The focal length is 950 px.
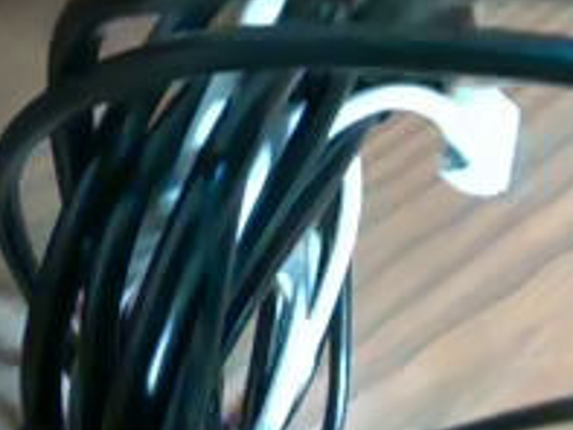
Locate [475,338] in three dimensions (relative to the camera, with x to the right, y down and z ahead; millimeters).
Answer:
(37, 24, 201)

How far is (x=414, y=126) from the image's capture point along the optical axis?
190mm

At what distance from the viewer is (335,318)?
0.180 metres

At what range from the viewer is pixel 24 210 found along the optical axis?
0.494ft

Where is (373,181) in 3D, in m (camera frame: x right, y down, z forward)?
(0.016, -0.007, 0.185)

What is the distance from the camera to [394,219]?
188mm

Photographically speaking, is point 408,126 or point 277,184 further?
point 408,126

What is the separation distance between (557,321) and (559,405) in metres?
0.018

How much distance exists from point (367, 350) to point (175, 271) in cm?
9.9

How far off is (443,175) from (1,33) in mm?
88

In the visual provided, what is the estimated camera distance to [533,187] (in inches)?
8.12

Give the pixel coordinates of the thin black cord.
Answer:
[155,291]

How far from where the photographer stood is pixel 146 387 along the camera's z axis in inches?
3.54

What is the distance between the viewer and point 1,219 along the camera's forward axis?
13.8 cm

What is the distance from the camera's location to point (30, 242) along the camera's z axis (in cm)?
14.4

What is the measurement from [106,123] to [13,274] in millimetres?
58
